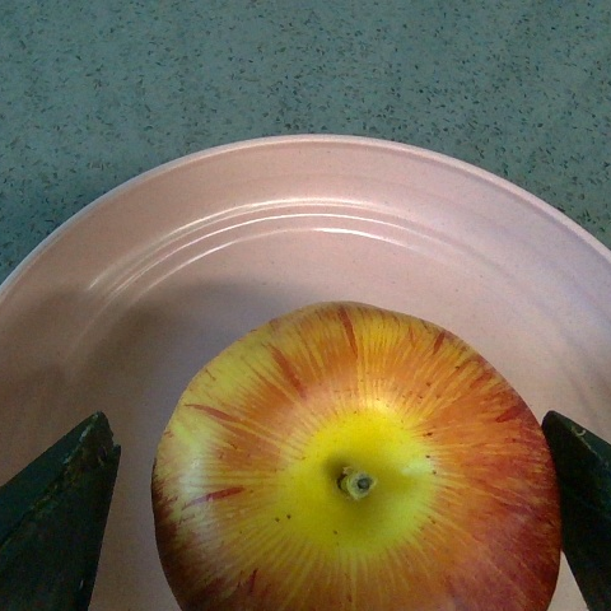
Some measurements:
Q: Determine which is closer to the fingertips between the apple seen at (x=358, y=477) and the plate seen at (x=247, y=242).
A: the apple
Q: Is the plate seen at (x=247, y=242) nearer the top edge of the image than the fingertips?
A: yes
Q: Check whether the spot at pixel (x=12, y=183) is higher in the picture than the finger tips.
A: yes
